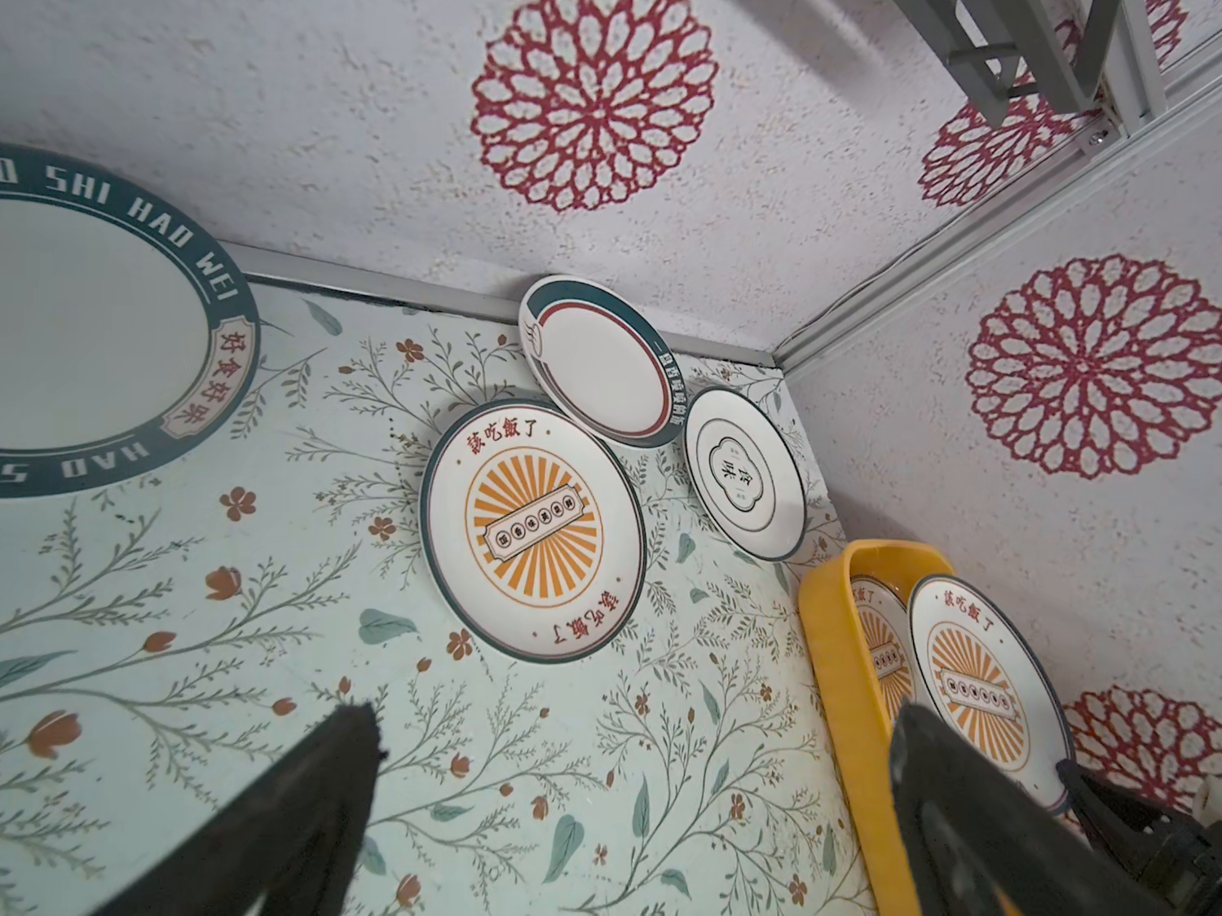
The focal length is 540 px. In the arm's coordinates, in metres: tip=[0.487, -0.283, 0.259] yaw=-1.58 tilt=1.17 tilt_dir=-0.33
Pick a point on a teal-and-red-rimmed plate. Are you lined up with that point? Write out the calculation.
Teal-and-red-rimmed plate: pixel (599, 357)
Where the gripper would land if it went straight down: (307, 794)
Error right in the picture ~ 0.150 m
Error up in the picture ~ 0.327 m
Picture right, in the arm's axes = (cos(yaw), sin(yaw)) = (cos(-1.58), sin(-1.58)) = (-0.009, -1.000)
Picture up, in the arm's axes = (-sin(yaw), cos(yaw)) = (1.000, -0.009)
Move = error right * picture right + error up * picture up = 0.150 * (-0.009, -1.000) + 0.327 * (1.000, -0.009) = (0.326, -0.153) m
New position = tip + move = (0.487, -0.283) + (0.326, -0.153) = (0.813, -0.436) m
Distance to move = sqrt(0.326**2 + (-0.153)**2) = 0.360 m
Lined up (within 0.02 m)? 0.360 >= 0.02, so no
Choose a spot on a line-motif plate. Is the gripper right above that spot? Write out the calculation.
Line-motif plate: pixel (534, 534)
Where the gripper would land if it went straight down: (307, 794)
Error right in the picture ~ 0.103 m
Error up in the picture ~ 0.150 m
Picture right, in the arm's axes = (cos(yaw), sin(yaw)) = (cos(-1.58), sin(-1.58)) = (-0.009, -1.000)
Picture up, in the arm's axes = (-sin(yaw), cos(yaw)) = (1.000, -0.009)
Move = error right * picture right + error up * picture up = 0.103 * (-0.009, -1.000) + 0.150 * (1.000, -0.009) = (0.149, -0.104) m
New position = tip + move = (0.487, -0.283) + (0.149, -0.104) = (0.636, -0.387) m
Distance to move = sqrt(0.149**2 + (-0.104)**2) = 0.182 m
Lined up (within 0.02 m)? 0.182 >= 0.02, so no
